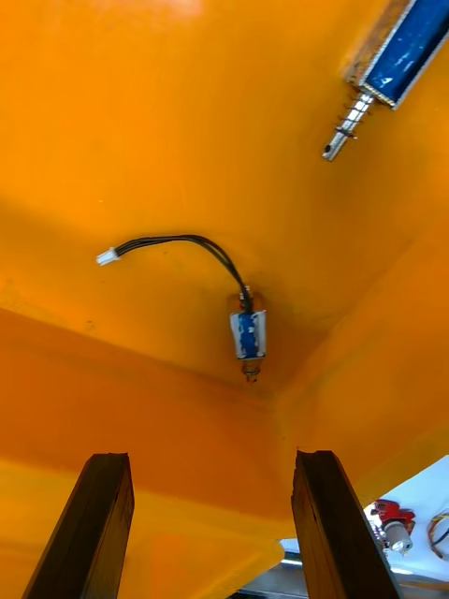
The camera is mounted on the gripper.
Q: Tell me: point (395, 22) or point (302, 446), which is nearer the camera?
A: point (395, 22)
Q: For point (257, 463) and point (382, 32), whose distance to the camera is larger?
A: point (257, 463)
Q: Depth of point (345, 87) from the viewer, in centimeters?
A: 12.0
